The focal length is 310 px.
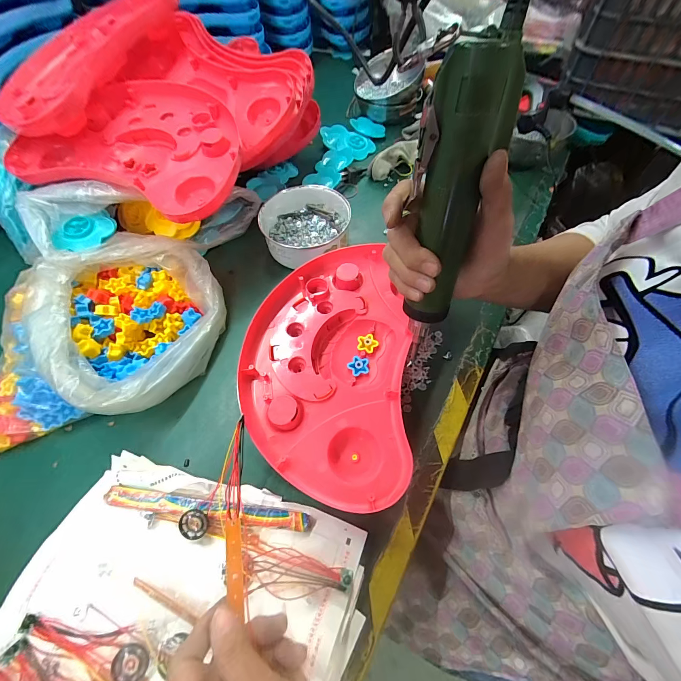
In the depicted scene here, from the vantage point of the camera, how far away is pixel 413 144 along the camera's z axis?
585mm

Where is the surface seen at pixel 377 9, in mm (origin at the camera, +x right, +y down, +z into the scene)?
(82, -736, 690)

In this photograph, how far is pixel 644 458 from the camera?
162 millimetres

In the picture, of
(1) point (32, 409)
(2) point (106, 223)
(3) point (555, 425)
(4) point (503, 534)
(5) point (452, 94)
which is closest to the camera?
(5) point (452, 94)

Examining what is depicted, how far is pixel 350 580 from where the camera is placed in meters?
0.283

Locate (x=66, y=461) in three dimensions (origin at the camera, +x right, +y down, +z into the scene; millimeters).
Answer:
(-312, 138, 352)

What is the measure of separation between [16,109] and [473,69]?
1.985ft

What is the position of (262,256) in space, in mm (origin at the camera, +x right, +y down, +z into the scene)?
(-132, -142, 523)

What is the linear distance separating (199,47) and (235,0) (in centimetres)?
8.8

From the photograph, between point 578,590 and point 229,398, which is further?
point 229,398

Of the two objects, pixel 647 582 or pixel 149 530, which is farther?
pixel 149 530

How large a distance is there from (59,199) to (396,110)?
1.955 feet

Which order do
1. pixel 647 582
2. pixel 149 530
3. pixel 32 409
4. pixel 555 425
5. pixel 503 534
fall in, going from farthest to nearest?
pixel 32 409 → pixel 149 530 → pixel 503 534 → pixel 555 425 → pixel 647 582

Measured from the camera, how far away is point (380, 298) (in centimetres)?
41.8

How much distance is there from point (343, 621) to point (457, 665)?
0.537ft

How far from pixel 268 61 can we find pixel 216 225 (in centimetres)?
25.8

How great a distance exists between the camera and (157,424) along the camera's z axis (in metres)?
0.377

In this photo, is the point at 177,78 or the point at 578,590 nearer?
the point at 578,590

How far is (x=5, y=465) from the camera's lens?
35.1cm

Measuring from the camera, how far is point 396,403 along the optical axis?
1.139ft

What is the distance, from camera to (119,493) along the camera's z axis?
0.318 meters

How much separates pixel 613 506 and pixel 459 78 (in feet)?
0.825

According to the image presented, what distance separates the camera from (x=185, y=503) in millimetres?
315
